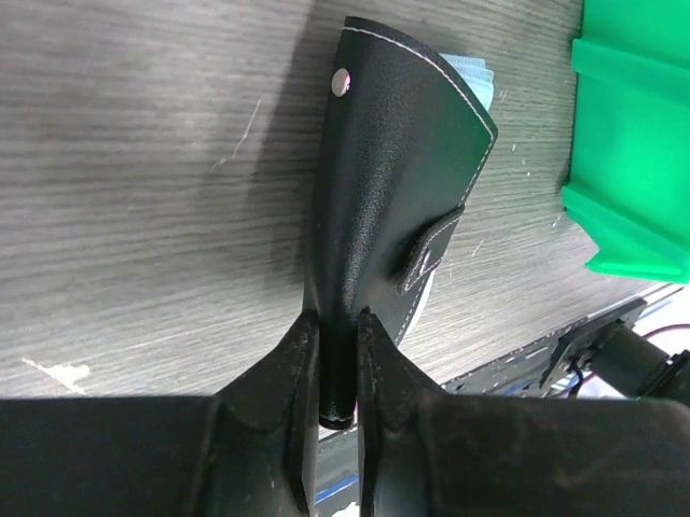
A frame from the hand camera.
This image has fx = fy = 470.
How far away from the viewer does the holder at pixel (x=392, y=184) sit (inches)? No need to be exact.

5 inches

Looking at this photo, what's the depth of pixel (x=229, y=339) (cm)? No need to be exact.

17 centimeters

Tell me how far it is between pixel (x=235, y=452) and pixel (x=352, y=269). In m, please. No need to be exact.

0.09 meters

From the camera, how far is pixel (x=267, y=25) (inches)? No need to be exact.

5 inches

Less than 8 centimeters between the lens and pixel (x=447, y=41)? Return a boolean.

false

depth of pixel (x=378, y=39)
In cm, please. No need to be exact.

11 centimeters

